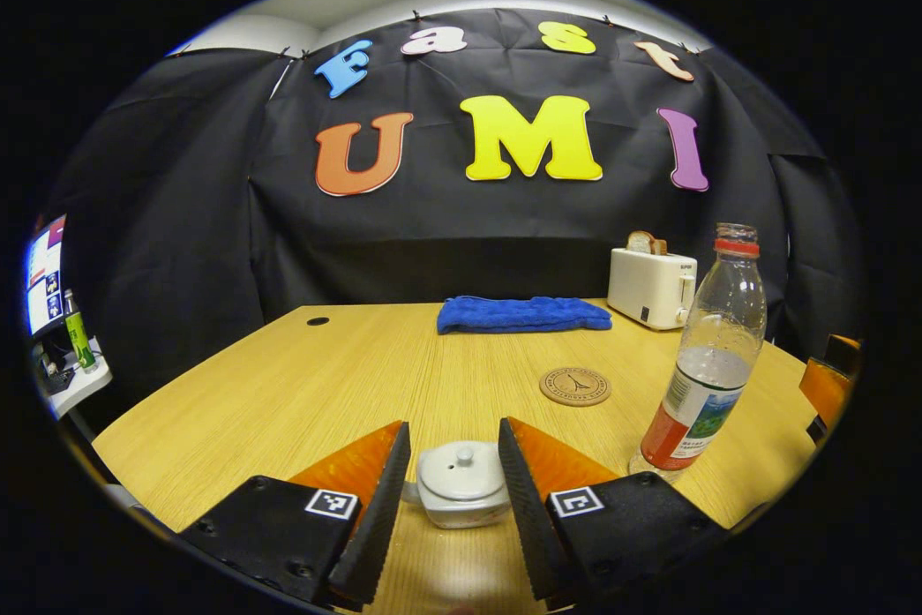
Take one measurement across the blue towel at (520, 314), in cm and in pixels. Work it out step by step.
Physical span ~ 33.6 cm
Endpoints: (437, 315), (609, 313)
Apparent span = sqrt((609 - 437)**2 + (315 - 313)**2) = 172 px
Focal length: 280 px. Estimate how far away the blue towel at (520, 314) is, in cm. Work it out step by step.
Distance = focal length * physical span / apparent span = 280 * 33.6 / 172 = 54.7 cm
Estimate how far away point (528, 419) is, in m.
0.255
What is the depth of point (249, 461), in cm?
17.0
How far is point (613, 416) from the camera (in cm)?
23.8
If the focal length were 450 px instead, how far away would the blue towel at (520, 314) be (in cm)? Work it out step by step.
Distance = focal length * physical span / apparent span = 450 * 33.6 / 172 = 87.9 cm
